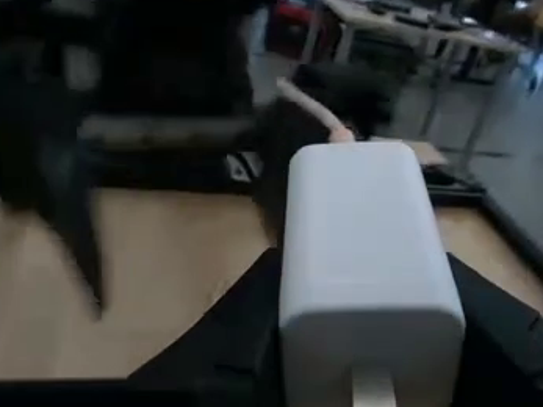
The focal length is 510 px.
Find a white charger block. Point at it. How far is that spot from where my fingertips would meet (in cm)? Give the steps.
Where the fingertips would meet: at (356, 271), depth ~ 10.9 cm
White charger block: at (370, 316), depth ~ 7.5 cm
Forward = object depth - fingertip depth = 7.5 - 10.9 = -3.4 cm
Right of the fingertips ~ -0.1 cm
Down from the fingertips ~ 0.1 cm
Straight-line distance = sqrt(forward**2 + right**2 + down**2) = sqrt((-3.4)**2 + (-0.1)**2 + 0.1**2) = 3.4 cm
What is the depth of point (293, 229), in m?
0.091
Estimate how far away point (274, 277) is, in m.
0.089
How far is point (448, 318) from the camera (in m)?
0.075
